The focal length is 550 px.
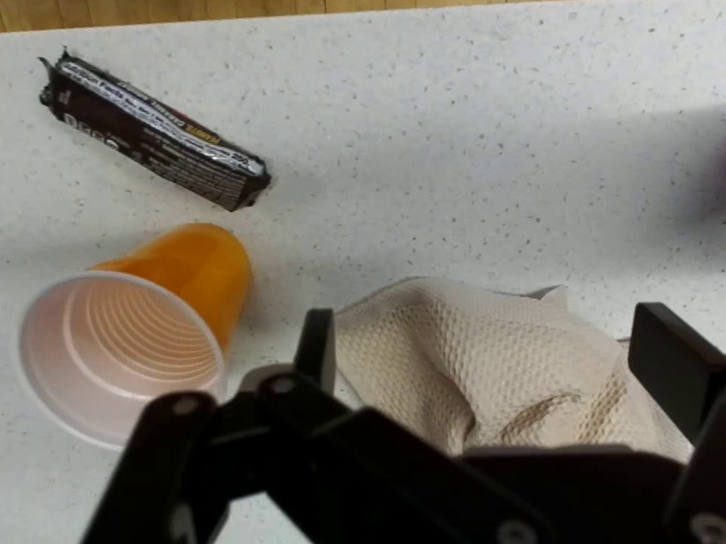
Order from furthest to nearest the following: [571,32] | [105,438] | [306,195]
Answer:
[306,195] → [571,32] → [105,438]

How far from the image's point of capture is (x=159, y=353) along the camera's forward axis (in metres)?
0.29

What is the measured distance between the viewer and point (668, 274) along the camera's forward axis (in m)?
0.34

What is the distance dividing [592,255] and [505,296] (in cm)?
5.7

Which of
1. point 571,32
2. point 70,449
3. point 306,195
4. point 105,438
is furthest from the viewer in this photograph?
point 70,449

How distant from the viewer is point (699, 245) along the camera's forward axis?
32.7 cm

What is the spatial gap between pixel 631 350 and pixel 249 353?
26.9 cm

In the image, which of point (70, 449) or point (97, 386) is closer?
point (97, 386)

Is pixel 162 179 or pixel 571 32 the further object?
pixel 162 179

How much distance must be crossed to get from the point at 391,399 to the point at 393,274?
87mm

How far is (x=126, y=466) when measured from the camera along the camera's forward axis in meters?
0.09

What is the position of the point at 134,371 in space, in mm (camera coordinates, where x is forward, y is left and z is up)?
(289, 117, -51)

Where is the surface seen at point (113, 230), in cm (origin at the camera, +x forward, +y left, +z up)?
(34.5, 15.3, 2.5)

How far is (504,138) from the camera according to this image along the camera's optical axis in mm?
310

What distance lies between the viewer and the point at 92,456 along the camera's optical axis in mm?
417

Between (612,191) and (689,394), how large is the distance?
0.707 feet

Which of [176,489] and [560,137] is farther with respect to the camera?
[560,137]

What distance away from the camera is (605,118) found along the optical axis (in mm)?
303

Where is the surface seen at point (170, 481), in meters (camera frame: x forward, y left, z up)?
(0.090, 0.031, -0.034)

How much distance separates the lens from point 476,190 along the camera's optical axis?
32.2 centimetres

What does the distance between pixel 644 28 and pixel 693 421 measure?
0.772 feet

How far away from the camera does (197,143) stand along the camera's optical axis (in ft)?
0.96

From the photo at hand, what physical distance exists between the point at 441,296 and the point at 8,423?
325mm
